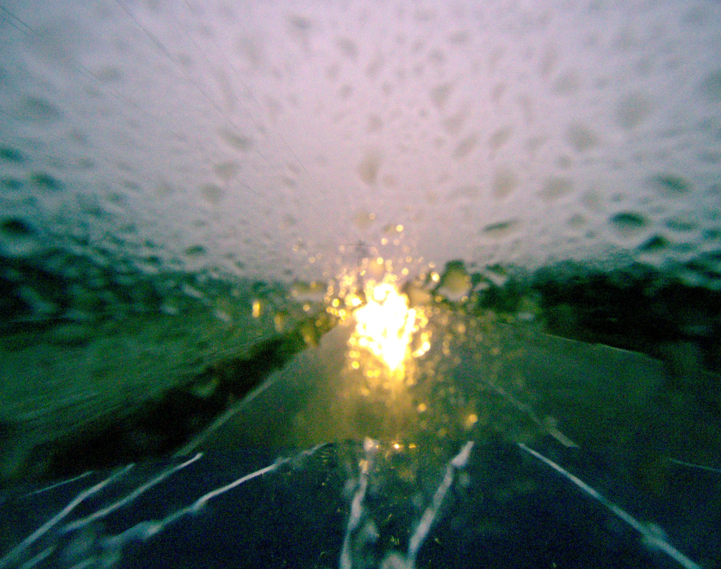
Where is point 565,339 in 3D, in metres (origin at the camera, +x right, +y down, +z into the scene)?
(6.81, 1.82, 9.12)

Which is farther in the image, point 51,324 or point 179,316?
point 179,316

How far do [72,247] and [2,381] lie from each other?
177ft

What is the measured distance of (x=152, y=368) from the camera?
64.6 feet

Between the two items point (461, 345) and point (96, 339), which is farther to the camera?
point (96, 339)

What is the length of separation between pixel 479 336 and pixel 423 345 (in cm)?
292

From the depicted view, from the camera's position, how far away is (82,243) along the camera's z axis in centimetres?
5479

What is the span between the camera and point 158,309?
82.5 meters

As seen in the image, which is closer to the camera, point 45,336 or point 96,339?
point 96,339

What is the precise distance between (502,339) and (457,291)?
33.2 m

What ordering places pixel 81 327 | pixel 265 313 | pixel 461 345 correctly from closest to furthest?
pixel 461 345, pixel 81 327, pixel 265 313

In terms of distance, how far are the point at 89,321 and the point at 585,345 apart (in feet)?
234

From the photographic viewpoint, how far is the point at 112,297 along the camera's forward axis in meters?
59.9

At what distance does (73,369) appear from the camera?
1986 centimetres

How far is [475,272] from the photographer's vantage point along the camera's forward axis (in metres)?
43.7

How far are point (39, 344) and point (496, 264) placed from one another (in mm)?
43236

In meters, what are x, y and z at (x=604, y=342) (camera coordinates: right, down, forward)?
(7.71, 1.82, 8.64)

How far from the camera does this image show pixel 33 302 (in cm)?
4299

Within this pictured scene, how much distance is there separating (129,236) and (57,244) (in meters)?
11.2

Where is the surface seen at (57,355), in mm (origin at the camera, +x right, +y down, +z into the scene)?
(-24342, 5851, 24517)

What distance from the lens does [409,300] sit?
61049 mm

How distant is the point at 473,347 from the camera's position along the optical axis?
848 centimetres

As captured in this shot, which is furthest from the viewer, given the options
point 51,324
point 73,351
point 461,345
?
point 51,324
